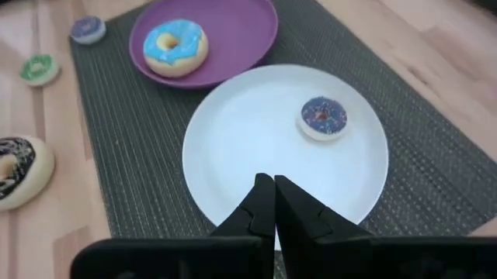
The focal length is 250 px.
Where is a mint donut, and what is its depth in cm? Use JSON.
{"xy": [40, 67], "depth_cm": 34.9}
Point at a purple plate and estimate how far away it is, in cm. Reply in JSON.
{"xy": [238, 22], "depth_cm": 35.8}
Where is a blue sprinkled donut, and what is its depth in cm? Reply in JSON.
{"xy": [323, 113], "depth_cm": 26.0}
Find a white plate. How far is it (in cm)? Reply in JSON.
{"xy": [245, 140], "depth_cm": 27.3}
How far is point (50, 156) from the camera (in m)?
0.279
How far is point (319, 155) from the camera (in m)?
0.256
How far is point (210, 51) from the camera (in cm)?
33.8
